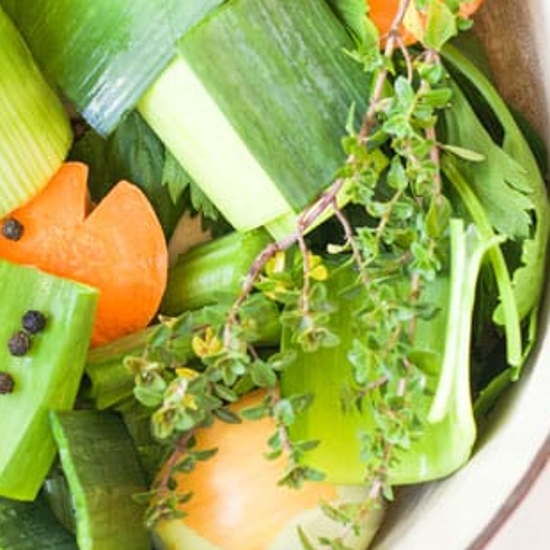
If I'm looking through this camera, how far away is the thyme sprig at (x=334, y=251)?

56.5 centimetres

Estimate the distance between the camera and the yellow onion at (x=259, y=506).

57.3 centimetres

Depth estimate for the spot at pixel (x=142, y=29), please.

58.0 centimetres

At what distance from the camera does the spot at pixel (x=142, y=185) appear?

60.1 centimetres

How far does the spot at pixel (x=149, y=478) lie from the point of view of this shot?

58.9 centimetres

